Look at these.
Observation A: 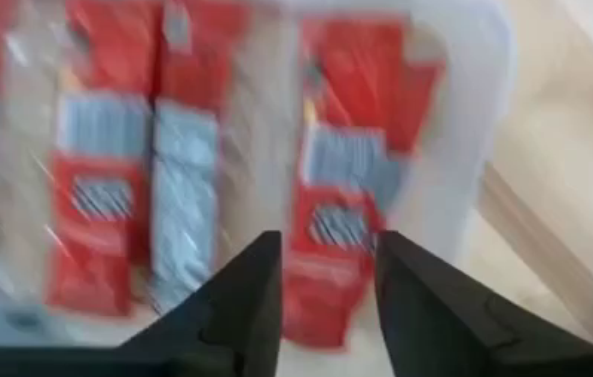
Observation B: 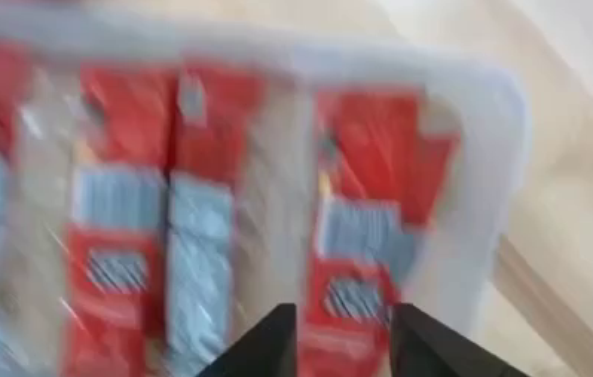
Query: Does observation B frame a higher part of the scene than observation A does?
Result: Yes.
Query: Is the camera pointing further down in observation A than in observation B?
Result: Yes.
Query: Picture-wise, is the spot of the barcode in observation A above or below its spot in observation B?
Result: Above.
